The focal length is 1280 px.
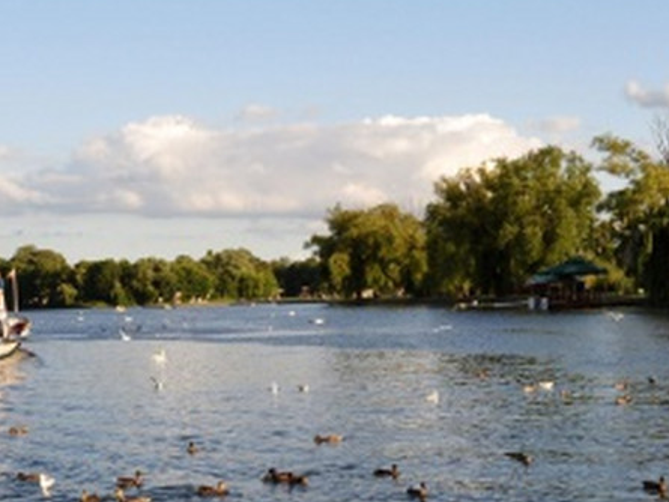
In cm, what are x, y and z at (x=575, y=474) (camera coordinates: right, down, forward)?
(572, 531, 3005)

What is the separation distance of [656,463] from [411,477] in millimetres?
6047

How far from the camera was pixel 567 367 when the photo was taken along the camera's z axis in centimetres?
6064

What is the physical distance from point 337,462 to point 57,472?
734 centimetres

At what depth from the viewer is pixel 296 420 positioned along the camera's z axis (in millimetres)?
44183

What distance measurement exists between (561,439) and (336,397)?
16.9 meters

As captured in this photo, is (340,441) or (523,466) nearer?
(523,466)

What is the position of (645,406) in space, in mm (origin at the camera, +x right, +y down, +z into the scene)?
(10638, 5325, 42994)

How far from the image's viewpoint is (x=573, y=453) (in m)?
33.4

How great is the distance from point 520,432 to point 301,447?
668 centimetres

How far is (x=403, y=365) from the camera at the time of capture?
67978 millimetres

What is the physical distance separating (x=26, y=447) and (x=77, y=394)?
1909 cm

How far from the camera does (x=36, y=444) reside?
1604 inches

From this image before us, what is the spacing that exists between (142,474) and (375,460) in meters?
5.97

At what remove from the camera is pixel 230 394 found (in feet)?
183

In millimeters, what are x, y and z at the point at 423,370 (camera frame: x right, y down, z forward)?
(4525, 6038, 64457)

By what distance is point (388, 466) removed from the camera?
32.6 m

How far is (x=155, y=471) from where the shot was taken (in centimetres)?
3355

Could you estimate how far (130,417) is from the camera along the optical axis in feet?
158
